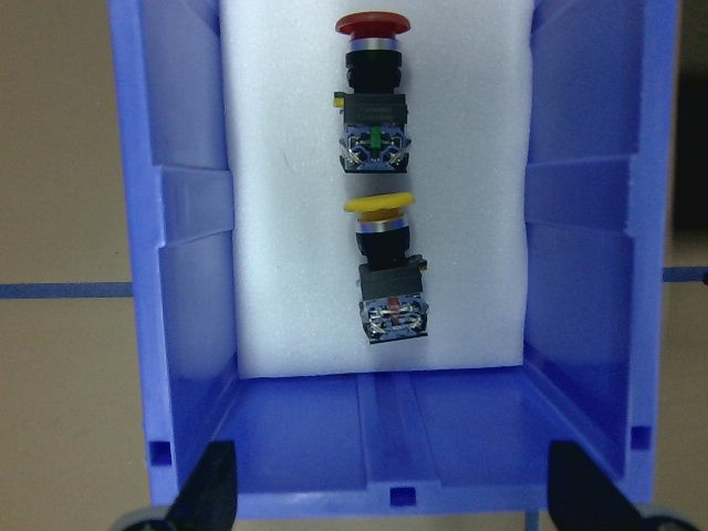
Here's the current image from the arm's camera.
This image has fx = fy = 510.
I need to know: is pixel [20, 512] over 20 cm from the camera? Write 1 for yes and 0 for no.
1

